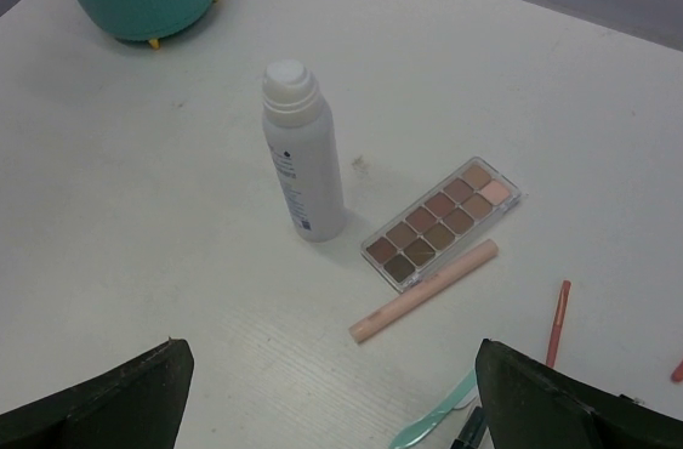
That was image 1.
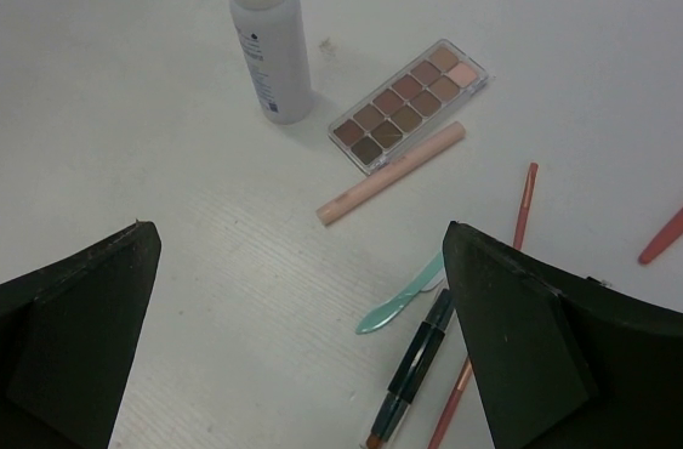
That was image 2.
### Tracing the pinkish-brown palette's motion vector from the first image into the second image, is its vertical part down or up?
up

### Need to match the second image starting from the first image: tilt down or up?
down

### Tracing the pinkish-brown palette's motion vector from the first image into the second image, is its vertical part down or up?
up

